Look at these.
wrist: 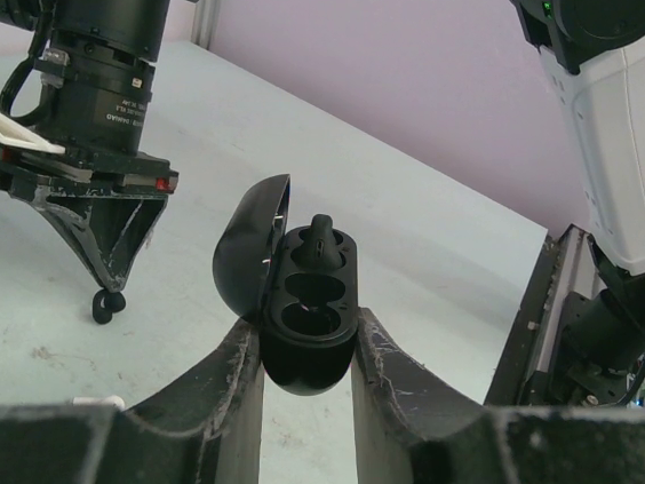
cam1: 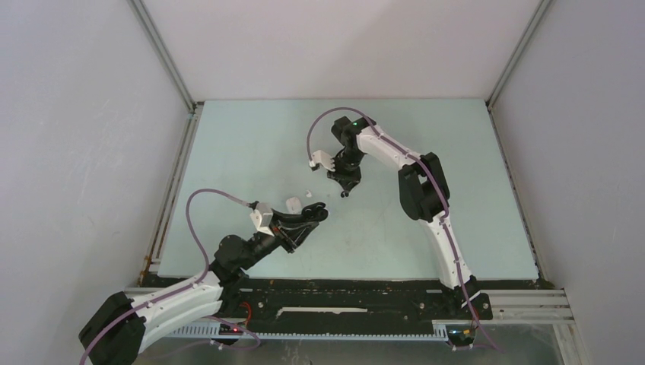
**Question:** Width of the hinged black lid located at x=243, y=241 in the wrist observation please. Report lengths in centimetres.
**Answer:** Approximately 1.4 centimetres.

